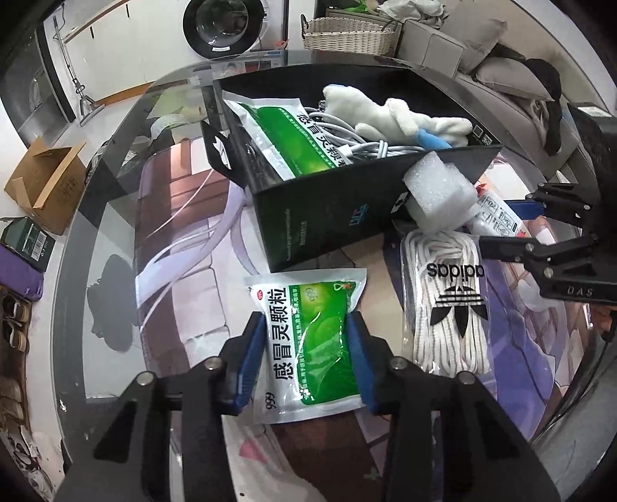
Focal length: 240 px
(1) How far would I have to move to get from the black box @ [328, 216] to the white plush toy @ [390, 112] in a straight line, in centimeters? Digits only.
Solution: 9.5
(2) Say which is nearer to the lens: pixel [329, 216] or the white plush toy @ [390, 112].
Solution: pixel [329, 216]
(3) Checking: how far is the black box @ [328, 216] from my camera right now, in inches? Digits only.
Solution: 4.2
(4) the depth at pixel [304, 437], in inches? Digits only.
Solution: 3.9
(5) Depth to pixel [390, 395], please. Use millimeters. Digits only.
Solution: 64
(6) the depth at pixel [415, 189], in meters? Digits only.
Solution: 0.097
